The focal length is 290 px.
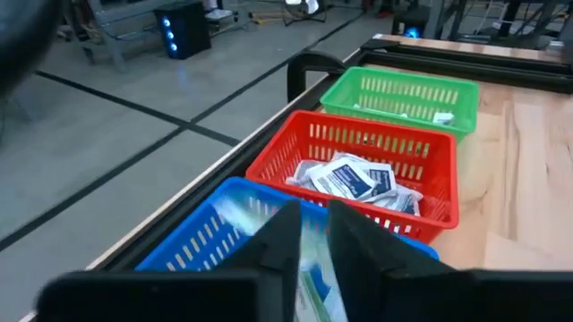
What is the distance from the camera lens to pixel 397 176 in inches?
11.54

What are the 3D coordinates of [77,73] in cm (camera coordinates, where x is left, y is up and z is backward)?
(228.7, 97.7, -310.9)

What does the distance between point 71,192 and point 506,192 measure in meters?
1.950

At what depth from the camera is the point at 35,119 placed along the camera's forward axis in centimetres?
233.0

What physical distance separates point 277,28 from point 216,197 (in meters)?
4.186

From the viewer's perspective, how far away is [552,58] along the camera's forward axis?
0.503 metres

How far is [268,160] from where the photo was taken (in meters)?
0.258

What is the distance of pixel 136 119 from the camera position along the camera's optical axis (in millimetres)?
2221

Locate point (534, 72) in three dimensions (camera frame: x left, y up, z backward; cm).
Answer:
(-37.5, 14.0, -43.6)

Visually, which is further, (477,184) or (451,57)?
(451,57)

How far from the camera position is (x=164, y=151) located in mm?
1861

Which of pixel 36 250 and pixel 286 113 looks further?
pixel 36 250

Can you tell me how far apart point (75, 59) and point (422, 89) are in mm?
4346

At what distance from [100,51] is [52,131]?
1859 mm

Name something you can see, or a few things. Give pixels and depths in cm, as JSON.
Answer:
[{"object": "blue basket", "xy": [201, 241], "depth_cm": 20.8}]

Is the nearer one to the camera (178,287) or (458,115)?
(178,287)

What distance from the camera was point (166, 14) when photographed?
297.4cm

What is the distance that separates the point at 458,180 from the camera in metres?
0.295
